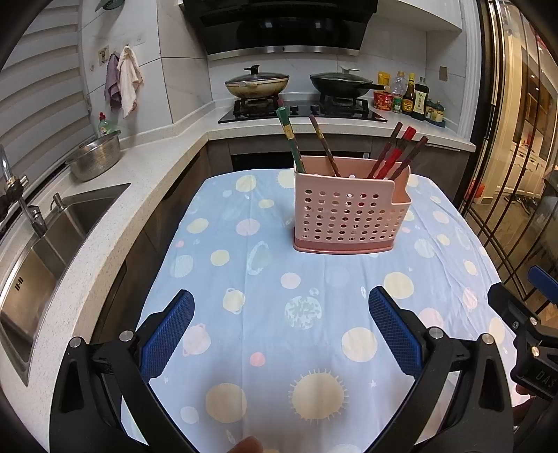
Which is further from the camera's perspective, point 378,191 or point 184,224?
point 184,224

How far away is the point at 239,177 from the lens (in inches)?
20.79

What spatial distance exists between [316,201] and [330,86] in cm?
85.6

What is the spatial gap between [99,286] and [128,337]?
0.31m

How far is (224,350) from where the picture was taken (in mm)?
237

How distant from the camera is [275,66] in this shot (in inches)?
40.61

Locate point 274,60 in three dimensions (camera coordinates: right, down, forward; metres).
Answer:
(-0.030, -0.990, 1.004)

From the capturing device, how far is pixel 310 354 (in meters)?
0.23

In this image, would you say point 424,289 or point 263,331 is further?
point 424,289

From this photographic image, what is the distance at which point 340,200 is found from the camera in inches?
11.15

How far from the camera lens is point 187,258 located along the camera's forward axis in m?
0.35

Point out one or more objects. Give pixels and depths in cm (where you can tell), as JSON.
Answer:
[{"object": "green chopstick", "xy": [291, 141], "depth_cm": 22.4}, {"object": "pink perforated holder", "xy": [351, 213], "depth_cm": 29.7}, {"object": "brown chopstick", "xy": [324, 146], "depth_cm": 29.5}, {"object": "sink", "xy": [52, 244]}, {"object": "stove", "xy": [300, 108]}, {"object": "tabletop", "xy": [244, 348], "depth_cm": 24.0}]

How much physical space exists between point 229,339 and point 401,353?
0.24 meters

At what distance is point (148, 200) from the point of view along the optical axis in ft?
1.37

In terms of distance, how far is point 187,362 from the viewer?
0.723 feet

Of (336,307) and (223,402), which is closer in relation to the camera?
(223,402)

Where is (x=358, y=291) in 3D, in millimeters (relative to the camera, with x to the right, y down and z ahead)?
(118, 98, 295)

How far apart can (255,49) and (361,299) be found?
1303mm
